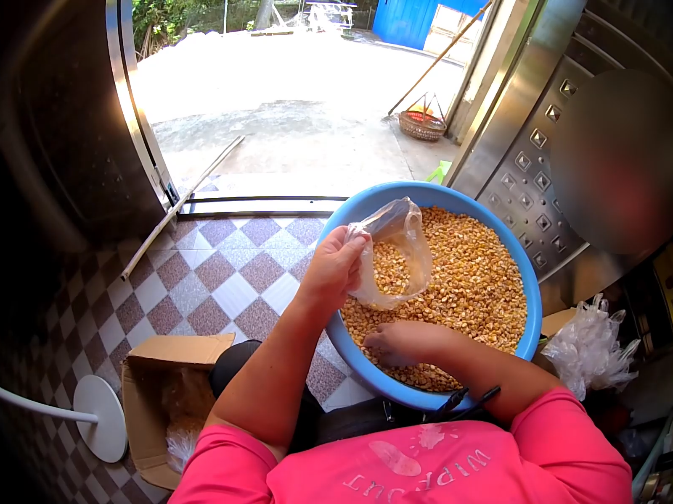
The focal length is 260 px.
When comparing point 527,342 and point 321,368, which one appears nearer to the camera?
point 527,342

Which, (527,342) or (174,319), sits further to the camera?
(174,319)

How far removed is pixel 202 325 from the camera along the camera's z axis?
797 millimetres

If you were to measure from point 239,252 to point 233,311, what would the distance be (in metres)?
0.242

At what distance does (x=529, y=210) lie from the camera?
644mm

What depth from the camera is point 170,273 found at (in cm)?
88.4

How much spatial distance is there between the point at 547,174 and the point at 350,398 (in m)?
0.926

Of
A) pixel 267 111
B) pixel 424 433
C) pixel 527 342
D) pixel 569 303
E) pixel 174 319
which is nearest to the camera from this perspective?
pixel 424 433

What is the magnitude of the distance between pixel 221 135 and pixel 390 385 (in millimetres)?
2094

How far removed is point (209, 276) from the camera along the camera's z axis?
2.981ft

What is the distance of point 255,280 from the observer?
92.1 centimetres

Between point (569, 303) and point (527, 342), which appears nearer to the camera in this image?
point (527, 342)

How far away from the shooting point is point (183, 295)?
33.24 inches

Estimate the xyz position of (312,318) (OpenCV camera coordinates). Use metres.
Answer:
(-0.030, 0.082, 0.312)

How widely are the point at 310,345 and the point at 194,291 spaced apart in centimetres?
73.5

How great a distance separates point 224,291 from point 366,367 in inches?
28.27

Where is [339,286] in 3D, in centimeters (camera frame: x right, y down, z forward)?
(0.4, 4.3, 32.0)

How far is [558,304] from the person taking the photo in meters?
0.650

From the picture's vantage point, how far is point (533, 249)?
67.3 centimetres

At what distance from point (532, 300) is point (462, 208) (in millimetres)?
258

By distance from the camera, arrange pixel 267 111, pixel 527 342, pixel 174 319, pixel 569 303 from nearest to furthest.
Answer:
pixel 527 342, pixel 569 303, pixel 174 319, pixel 267 111

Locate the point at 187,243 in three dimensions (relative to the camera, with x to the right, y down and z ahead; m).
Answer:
(-0.636, -0.038, 0.967)

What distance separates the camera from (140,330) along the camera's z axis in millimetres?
723
